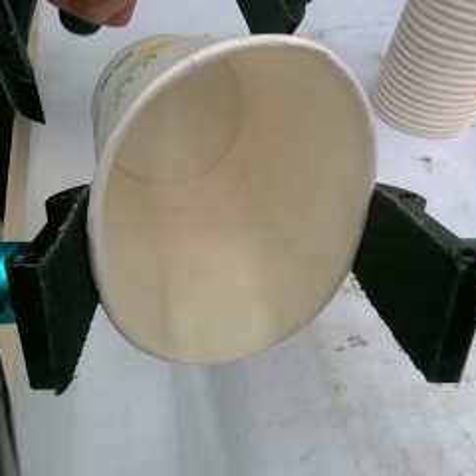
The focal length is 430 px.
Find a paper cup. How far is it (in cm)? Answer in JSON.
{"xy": [233, 185], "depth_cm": 14.6}
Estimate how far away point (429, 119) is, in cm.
28.8
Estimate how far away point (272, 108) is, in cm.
12.0
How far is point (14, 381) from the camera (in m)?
0.197
